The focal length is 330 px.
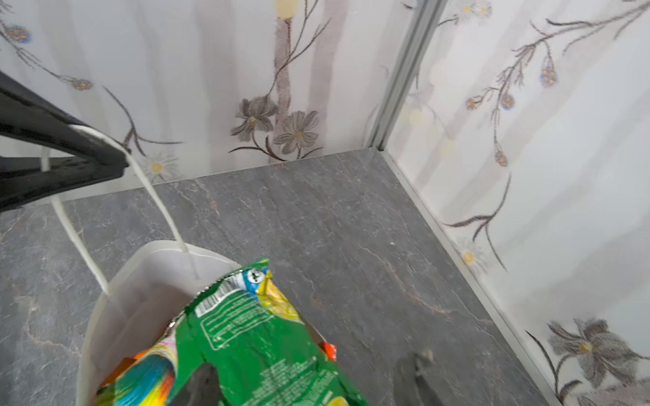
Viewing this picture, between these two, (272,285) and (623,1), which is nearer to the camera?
(272,285)

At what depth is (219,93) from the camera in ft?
1.808

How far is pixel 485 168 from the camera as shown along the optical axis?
1.884ft

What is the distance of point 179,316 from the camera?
0.673ft

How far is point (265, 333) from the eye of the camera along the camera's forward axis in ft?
0.636

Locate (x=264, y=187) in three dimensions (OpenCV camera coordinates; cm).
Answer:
(-11.7, -3.0, 62.7)

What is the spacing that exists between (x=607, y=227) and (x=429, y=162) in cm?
29.9

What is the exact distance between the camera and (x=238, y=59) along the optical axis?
0.522 meters

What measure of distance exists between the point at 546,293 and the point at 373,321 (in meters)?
0.261

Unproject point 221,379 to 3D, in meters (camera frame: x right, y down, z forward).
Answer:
(-0.054, 0.085, 0.170)

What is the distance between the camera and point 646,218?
404mm

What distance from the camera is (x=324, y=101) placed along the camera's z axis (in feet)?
2.161

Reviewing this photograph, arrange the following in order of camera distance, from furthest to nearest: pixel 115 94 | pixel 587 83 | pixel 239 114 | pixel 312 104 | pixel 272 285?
pixel 312 104
pixel 239 114
pixel 115 94
pixel 587 83
pixel 272 285

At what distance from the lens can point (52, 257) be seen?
46.5cm

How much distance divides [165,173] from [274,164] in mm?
213

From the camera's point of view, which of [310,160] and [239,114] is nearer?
[239,114]

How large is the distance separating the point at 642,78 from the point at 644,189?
0.382ft

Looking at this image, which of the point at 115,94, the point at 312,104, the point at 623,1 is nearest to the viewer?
the point at 623,1

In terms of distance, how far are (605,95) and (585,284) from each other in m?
0.234

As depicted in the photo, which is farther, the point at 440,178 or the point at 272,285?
the point at 440,178

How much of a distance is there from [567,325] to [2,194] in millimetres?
637

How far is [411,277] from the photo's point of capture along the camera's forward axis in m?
0.576

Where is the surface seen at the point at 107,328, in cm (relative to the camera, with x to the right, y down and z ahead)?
(-14.6, 7.8, 21.3)
